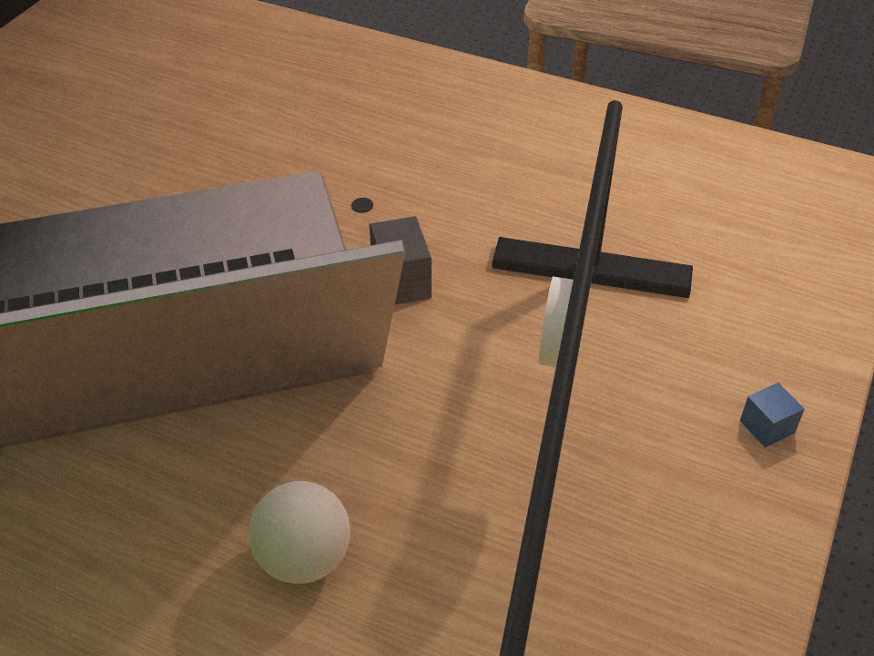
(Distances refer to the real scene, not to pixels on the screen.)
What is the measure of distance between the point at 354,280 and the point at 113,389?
0.636ft

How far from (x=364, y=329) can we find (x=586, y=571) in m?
0.212

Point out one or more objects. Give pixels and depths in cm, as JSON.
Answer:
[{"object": "cube", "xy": [771, 415], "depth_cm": 73.5}, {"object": "coin", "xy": [361, 205], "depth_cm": 92.8}]

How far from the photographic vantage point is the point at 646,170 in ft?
3.163

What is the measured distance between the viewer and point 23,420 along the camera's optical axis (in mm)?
708

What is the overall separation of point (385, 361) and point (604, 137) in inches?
9.16

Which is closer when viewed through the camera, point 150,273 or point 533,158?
point 150,273

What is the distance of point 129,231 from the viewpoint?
0.890 metres

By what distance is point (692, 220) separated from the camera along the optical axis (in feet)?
3.007

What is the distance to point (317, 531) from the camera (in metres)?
0.638

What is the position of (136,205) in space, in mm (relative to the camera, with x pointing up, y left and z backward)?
(105, 258, -913)

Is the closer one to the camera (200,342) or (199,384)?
(200,342)

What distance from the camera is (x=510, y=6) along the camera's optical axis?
2.606 metres

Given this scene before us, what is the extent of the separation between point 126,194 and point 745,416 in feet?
1.831

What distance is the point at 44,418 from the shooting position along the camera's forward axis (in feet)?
2.346

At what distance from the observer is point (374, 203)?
933 millimetres

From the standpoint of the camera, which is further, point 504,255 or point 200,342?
point 504,255

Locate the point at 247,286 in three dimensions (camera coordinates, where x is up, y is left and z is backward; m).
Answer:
(0.023, 0.104, -0.583)
